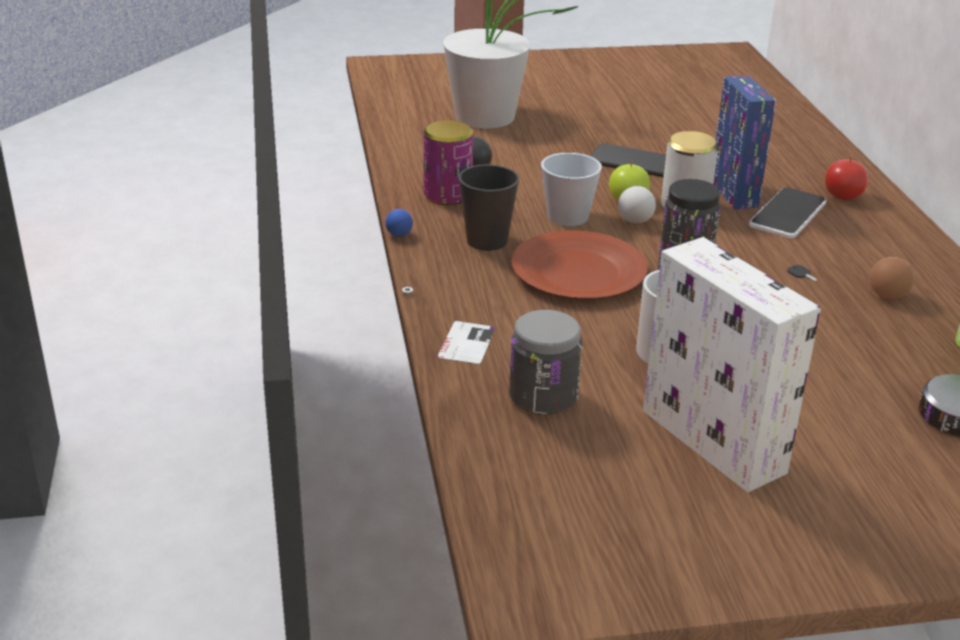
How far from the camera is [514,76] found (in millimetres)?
2061

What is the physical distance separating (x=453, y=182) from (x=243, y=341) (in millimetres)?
1080

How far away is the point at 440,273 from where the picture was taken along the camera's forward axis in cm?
168.3

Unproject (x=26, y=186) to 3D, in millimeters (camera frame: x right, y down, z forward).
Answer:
(-1256, -370, 3394)

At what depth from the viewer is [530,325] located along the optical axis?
1391mm

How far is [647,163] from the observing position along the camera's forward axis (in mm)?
1982

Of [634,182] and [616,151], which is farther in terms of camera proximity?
[616,151]

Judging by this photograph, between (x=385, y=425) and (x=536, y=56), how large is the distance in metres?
0.802

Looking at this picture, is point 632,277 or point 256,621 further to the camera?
point 256,621

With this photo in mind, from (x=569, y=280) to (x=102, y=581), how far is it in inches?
40.46

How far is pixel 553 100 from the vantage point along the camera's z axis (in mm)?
2221

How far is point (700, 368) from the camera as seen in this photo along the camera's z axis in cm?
131.1

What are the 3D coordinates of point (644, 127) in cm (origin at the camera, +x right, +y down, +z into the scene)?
(28.6, -33.4, 212.6)

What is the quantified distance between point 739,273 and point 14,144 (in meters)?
2.911

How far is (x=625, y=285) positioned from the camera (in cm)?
164.0

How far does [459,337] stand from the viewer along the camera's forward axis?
1546 millimetres

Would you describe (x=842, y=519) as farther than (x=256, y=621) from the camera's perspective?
No
